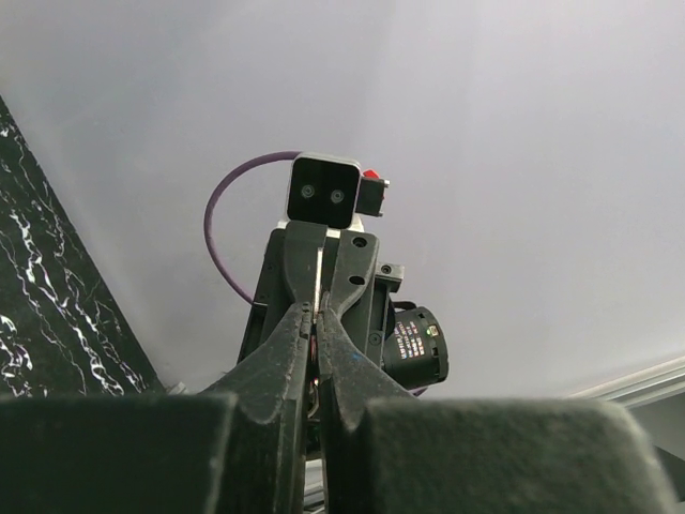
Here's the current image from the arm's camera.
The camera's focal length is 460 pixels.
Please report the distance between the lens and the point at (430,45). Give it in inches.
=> Seen from the camera, the point at (430,45) lies at a depth of 26.6 in.
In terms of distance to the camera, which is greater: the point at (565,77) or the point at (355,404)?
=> Between the point at (565,77) and the point at (355,404), the one lying at greater depth is the point at (565,77).
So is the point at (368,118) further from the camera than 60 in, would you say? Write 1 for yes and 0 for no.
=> 0
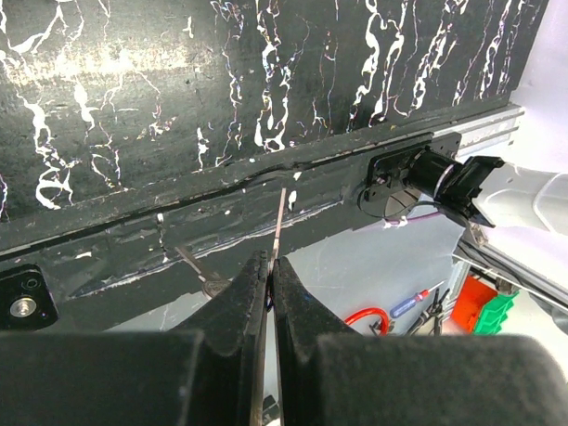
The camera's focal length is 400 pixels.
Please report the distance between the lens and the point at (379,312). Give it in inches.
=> Seen from the camera, the point at (379,312) lies at a depth of 30.9 in.
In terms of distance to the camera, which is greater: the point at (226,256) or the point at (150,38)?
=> Between the point at (226,256) and the point at (150,38), the one lying at greater depth is the point at (226,256).
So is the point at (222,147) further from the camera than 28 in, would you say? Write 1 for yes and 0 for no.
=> 0
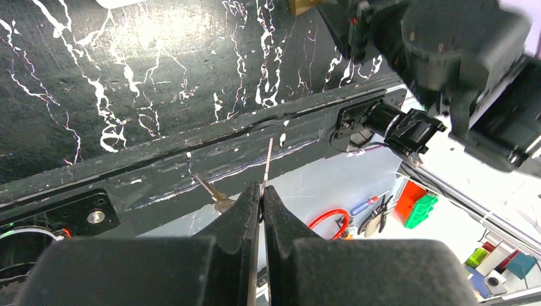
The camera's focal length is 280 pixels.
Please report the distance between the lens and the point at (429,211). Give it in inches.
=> Seen from the camera, the point at (429,211) lies at a depth of 113.8 in.
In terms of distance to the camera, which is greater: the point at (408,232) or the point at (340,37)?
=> Between the point at (408,232) and the point at (340,37), the one lying at greater depth is the point at (408,232).
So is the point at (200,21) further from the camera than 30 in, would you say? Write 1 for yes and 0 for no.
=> 0
